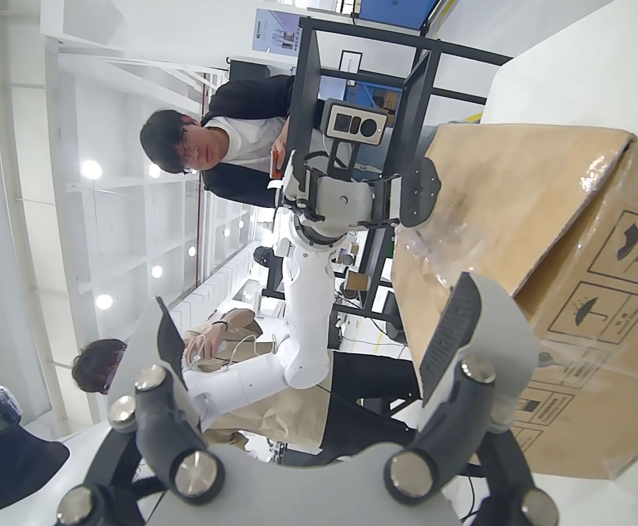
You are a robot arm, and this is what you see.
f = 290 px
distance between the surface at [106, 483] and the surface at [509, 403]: 10.2 centimeters.
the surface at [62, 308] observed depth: 331.6 centimeters.
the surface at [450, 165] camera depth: 29.6 centimeters.
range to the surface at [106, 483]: 6.3 centimeters.
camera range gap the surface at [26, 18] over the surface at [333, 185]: 240.2 centimeters.
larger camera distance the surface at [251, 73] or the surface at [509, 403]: The surface at [251, 73].
